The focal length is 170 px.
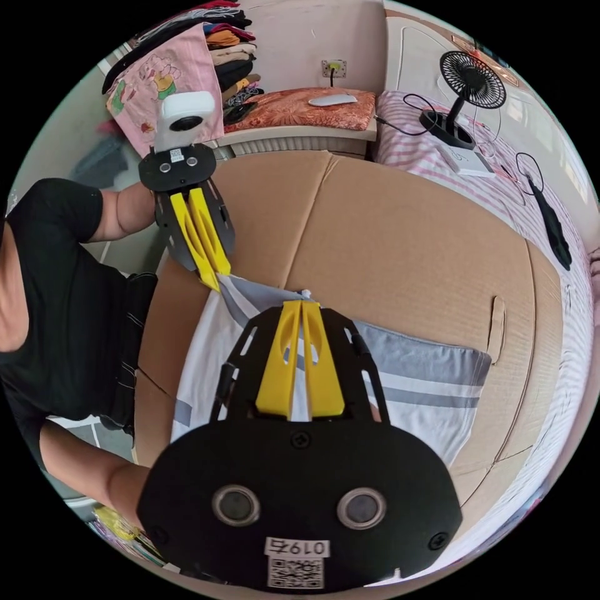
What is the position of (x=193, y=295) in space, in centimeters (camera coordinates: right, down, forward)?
(-22.0, -1.4, 31.2)

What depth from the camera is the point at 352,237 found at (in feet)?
0.915

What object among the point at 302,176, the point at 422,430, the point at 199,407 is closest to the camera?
the point at 422,430

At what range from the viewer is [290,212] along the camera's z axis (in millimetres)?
306

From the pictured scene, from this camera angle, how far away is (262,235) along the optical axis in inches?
11.94

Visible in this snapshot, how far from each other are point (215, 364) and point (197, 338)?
0.058m

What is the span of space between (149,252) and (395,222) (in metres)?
1.934

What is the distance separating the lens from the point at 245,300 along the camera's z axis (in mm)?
266

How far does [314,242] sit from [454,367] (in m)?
0.321

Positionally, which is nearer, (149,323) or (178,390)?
(178,390)

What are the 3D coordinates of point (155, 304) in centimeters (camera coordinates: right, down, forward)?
(-35.3, 0.4, 33.0)

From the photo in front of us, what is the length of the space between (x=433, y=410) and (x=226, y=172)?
2.305 feet

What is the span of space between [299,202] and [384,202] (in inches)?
6.64

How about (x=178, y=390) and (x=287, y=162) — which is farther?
(x=287, y=162)

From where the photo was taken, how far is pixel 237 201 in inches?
13.40

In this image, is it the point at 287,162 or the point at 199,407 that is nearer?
the point at 199,407

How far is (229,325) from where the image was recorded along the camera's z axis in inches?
10.79

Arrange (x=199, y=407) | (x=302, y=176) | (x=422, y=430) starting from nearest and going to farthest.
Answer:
1. (x=422, y=430)
2. (x=199, y=407)
3. (x=302, y=176)

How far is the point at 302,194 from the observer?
0.312 meters

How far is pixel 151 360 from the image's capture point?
12.06 inches

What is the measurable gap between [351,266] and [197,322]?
29.6 cm

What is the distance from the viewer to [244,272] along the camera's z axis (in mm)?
293

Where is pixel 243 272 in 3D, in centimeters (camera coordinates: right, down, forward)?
(-10.4, -5.4, 29.3)
